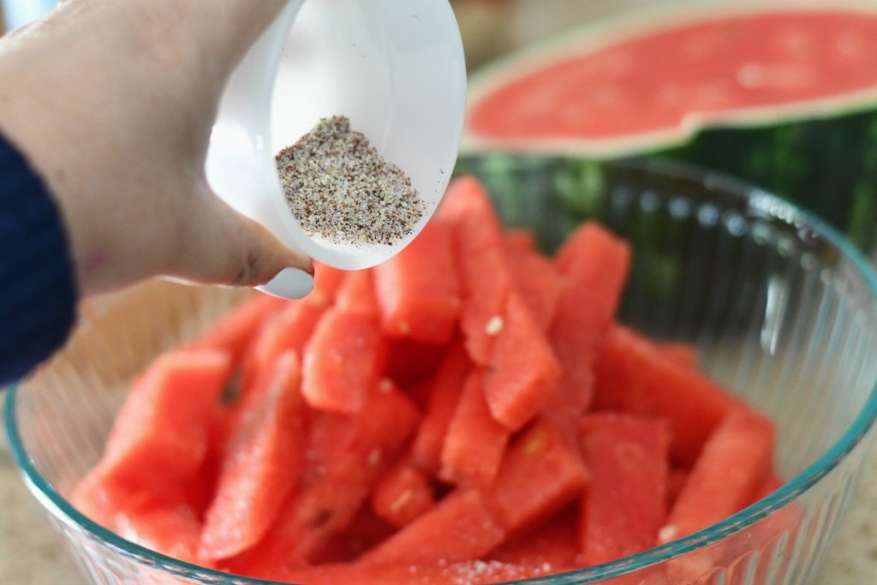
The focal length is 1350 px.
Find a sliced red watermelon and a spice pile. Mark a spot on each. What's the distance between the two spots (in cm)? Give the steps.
Sliced red watermelon: pixel (585, 313), depth: about 44.0 cm
Spice pile: pixel (348, 188), depth: about 34.1 cm
Gap across the image: about 7.8 cm
Depth gap = 44.0 - 34.1 = 9.9 cm
Distance = sqrt(gap across the image^2 + depth gap^2) = sqrt(7.8^2 + 9.9^2) = 12.6 cm
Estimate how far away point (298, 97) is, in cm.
34.7
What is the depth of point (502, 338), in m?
0.400
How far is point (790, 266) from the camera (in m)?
0.482
